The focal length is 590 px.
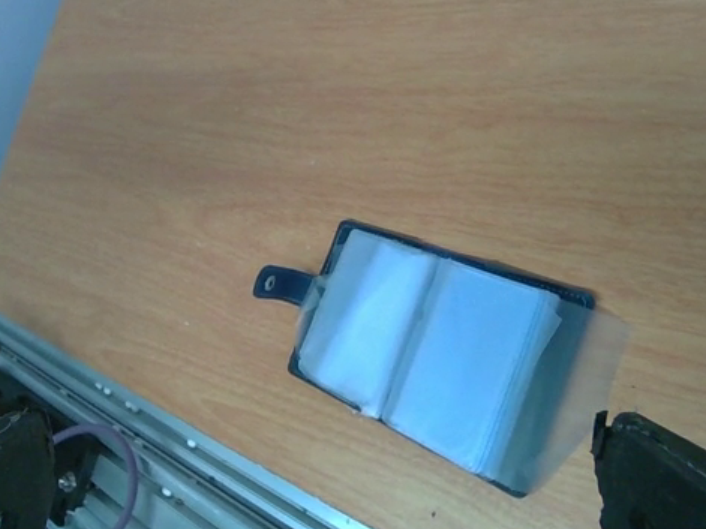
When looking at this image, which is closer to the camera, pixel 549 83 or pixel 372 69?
pixel 549 83

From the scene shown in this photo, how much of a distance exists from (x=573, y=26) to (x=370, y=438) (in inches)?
10.10

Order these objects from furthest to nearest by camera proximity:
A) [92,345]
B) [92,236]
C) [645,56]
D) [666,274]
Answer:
1. [92,236]
2. [92,345]
3. [645,56]
4. [666,274]

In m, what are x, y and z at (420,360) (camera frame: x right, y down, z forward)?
(0.036, 0.051, 0.320)

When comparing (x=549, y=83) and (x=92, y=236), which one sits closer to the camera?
(x=549, y=83)

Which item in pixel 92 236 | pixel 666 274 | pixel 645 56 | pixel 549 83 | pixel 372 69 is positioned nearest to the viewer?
pixel 666 274

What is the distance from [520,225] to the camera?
31.9 cm

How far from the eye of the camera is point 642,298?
0.282 meters

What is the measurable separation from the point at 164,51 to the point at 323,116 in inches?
8.49

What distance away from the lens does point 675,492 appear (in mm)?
77

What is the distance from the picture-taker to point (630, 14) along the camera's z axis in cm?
31.1

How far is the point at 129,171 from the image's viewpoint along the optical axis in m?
0.514

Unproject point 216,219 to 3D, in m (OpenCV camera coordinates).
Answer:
(-0.104, -0.034, 0.442)

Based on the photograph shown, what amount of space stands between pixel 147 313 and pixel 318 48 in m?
0.244

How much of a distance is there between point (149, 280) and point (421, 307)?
24.7 centimetres

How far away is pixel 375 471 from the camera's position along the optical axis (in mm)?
334

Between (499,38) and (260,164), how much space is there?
18.6 centimetres

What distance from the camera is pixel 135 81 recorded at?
54.1 centimetres

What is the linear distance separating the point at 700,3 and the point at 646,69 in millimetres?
39

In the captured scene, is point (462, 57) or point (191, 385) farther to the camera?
point (191, 385)

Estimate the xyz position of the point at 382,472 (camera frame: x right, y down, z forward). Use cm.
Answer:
(1.6, 11.5, 33.2)

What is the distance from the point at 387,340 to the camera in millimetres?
336

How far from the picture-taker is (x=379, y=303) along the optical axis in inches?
13.50
